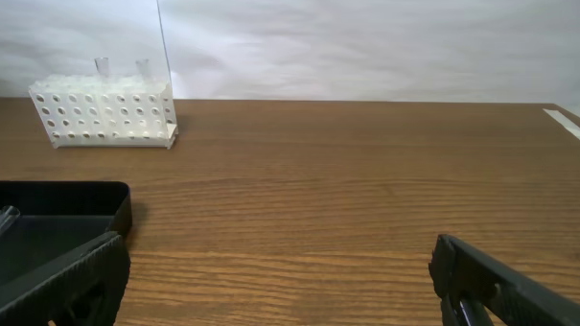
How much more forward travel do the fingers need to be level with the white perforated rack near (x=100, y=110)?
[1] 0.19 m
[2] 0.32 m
[2]
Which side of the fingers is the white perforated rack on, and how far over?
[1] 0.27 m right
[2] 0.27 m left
[2]
